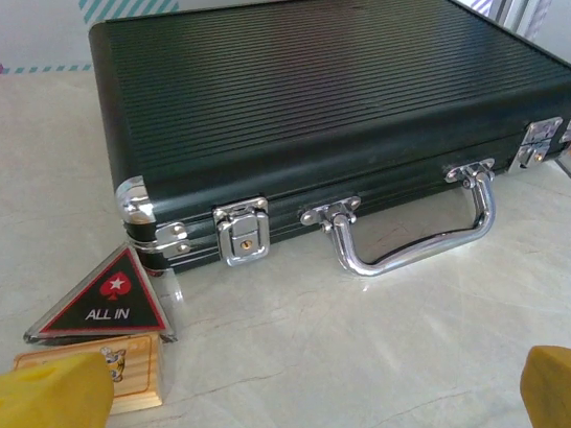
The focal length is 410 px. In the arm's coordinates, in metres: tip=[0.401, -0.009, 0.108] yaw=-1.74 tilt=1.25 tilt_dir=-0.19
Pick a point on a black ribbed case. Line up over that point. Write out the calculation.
Black ribbed case: at (336, 123)
Where the gripper would land: below the image
Offset right in the image ≈ 0.014 m
Offset up in the image ≈ 0.148 m
Image right, in the arm's axes = (cos(yaw), sin(yaw)) = (cos(-1.74), sin(-1.74)) = (-0.168, -0.986)
Image up, in the arm's axes = (-sin(yaw), cos(yaw)) = (0.986, -0.168)
Move = offset right × image right + offset up × image up = 0.014 × (-0.168, -0.986) + 0.148 × (0.986, -0.168) = (0.144, -0.039) m
Goal = tip + move = (0.401, -0.009) + (0.144, -0.039) = (0.545, -0.048) m
Length of the move = √(0.144² + (-0.039)²) = 0.149 m
Lined up already (within 0.02 m)? 0.149 ≥ 0.02, so no
